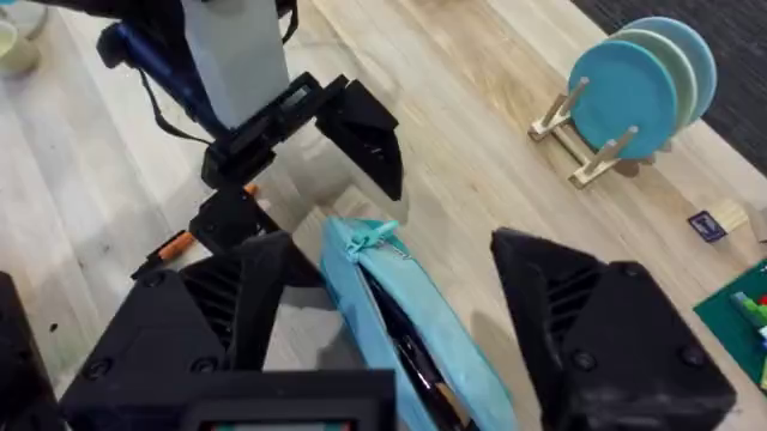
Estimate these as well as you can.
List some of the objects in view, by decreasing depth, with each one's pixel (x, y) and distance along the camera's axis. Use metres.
beige cup: [18, 55]; 0.503 m
orange marker: [183, 241]; 0.432 m
blue plate: [628, 86]; 0.399 m
blue plate: [696, 49]; 0.371 m
light blue pencil case: [358, 256]; 0.329 m

